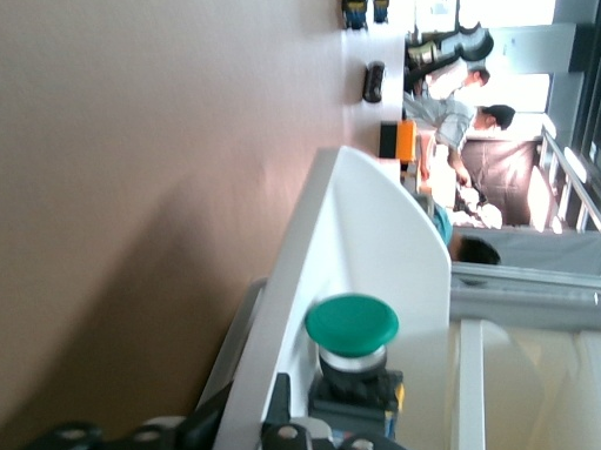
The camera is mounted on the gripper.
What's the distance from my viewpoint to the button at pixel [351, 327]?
Around 18.8 centimetres
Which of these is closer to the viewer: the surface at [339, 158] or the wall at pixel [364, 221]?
The surface at [339, 158]
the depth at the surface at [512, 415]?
Around 34.4 centimetres
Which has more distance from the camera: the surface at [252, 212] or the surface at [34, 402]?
The surface at [252, 212]
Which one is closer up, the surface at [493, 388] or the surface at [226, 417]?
The surface at [226, 417]
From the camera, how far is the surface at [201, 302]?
Around 26.7 centimetres
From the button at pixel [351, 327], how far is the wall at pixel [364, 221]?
Around 7.8 centimetres
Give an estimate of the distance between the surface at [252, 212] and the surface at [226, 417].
Around 21.4 centimetres
